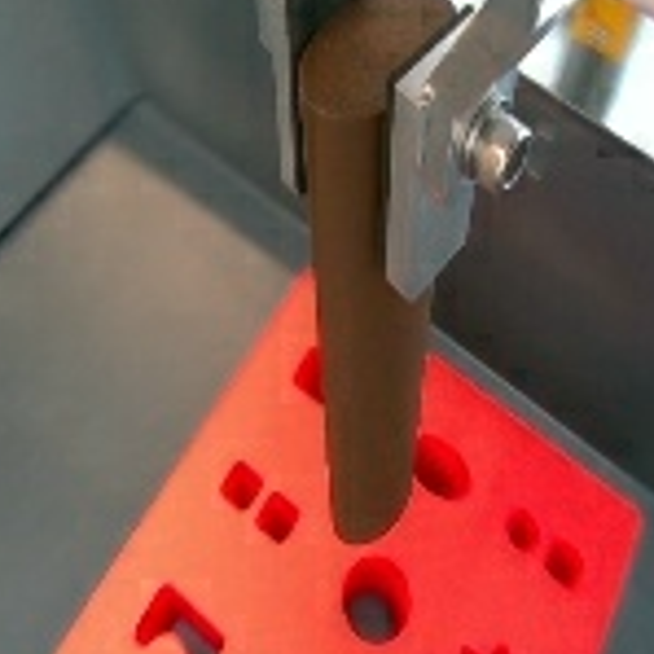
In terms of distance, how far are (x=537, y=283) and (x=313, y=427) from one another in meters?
0.159

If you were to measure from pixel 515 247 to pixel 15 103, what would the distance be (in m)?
0.370

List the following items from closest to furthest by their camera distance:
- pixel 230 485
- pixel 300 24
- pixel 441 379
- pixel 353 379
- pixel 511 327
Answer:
1. pixel 300 24
2. pixel 353 379
3. pixel 230 485
4. pixel 441 379
5. pixel 511 327

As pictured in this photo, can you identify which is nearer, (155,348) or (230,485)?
(230,485)

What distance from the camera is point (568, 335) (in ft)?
1.425

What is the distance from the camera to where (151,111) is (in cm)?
56.5

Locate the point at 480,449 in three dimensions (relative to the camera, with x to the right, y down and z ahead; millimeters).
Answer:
(89, 54, 397)

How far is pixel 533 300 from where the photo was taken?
43.9 cm

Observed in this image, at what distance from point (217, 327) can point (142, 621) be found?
175mm

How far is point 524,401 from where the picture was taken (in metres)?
0.469

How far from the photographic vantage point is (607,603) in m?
0.363

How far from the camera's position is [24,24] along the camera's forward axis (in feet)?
1.695

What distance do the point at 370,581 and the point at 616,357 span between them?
184 millimetres

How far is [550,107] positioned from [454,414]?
0.143m

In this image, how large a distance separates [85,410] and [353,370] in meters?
0.325

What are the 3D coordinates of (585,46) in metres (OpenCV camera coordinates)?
(0.156, -0.127, 0.408)

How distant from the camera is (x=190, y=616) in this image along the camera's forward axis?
0.364 meters

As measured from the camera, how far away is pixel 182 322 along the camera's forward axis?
1.584 feet

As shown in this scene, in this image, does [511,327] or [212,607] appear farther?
[511,327]

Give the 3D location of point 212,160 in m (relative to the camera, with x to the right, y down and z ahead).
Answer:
(-0.090, -0.099, 0.546)

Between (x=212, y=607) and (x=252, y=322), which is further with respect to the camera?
(x=252, y=322)

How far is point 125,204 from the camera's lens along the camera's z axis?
525 millimetres

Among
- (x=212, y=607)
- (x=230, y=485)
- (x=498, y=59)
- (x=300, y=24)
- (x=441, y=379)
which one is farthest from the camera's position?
(x=441, y=379)
